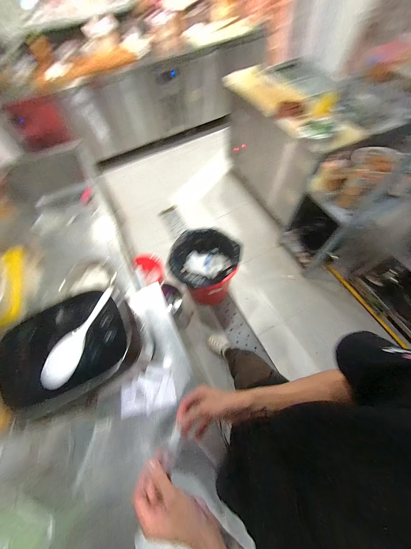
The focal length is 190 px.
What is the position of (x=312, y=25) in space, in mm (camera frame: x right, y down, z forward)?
(938, -2189, 1699)

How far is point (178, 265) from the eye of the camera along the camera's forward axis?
1344 mm

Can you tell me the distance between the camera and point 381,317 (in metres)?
1.388

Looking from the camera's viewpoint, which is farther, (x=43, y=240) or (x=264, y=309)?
(x=264, y=309)

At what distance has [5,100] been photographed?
1586mm

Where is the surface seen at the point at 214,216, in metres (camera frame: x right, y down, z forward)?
(0.100, -0.633, 2.098)

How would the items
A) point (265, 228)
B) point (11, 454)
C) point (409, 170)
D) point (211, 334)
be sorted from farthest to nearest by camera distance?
1. point (265, 228)
2. point (211, 334)
3. point (409, 170)
4. point (11, 454)

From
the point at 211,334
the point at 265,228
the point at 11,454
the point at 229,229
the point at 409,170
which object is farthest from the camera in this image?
the point at 229,229

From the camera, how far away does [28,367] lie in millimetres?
472

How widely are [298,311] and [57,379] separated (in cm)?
155.4

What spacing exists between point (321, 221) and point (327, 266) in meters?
0.403

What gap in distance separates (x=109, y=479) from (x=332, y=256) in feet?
5.456

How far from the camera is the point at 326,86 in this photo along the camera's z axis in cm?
162.1

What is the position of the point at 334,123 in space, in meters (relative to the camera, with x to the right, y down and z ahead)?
(0.745, -0.869, 1.116)

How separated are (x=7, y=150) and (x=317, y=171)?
2.345 metres

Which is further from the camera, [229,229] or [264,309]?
[229,229]

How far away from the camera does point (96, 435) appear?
1.892ft

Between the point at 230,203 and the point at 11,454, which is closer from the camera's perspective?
the point at 11,454

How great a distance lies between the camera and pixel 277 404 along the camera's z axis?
37.9cm

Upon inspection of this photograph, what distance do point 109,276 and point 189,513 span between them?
751mm

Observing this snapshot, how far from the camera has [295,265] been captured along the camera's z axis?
1.636 meters

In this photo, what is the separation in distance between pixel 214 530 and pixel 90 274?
830 mm

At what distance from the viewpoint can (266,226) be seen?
1.873m
